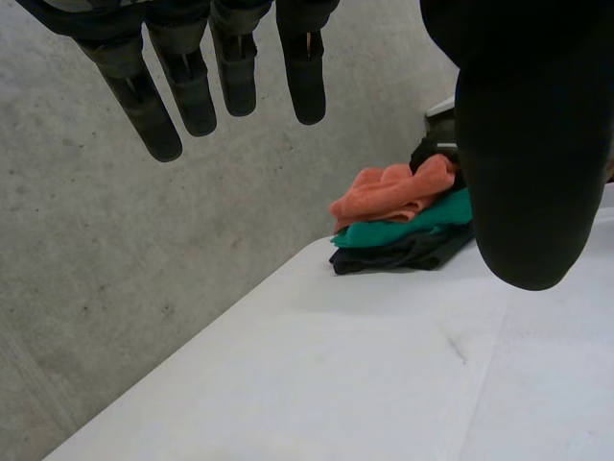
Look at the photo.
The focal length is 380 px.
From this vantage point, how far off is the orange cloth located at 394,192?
56.2 cm
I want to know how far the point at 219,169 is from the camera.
82.2 cm
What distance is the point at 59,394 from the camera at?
55.4 cm
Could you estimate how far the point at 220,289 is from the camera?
78.2 cm
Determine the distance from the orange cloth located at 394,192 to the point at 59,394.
58.1 cm
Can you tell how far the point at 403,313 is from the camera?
48.2 cm
